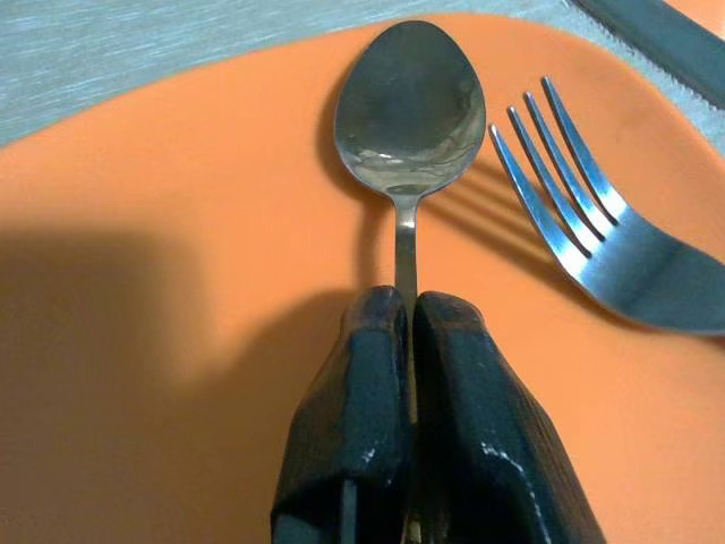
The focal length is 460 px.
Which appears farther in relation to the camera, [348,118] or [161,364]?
[348,118]

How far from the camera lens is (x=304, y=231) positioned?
121mm

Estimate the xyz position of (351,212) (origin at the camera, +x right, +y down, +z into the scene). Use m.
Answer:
(-0.004, -0.017, 0.124)

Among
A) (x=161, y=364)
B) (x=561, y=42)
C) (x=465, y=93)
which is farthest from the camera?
(x=561, y=42)

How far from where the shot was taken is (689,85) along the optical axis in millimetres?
164

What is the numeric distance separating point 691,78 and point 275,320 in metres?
0.172

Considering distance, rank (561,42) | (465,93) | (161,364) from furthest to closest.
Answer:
(561,42), (465,93), (161,364)

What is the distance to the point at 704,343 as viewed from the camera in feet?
0.370

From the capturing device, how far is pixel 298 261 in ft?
0.382

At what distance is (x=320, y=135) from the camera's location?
0.135m

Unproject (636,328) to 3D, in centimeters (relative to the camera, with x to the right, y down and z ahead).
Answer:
(6.8, 1.3, 11.5)

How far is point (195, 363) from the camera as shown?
10.2 cm

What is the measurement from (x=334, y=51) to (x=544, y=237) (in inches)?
3.46

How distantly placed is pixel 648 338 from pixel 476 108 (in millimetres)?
74

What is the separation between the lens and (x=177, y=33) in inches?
6.59

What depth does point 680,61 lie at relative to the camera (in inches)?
6.73

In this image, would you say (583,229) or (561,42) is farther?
(561,42)

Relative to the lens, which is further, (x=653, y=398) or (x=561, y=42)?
(x=561, y=42)

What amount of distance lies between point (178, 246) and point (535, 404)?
0.091 m

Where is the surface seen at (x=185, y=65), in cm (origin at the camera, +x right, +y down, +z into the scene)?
(-6.3, -7.3, 15.8)

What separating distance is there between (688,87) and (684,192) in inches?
2.32

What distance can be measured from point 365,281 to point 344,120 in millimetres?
47

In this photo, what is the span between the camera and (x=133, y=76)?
154 mm
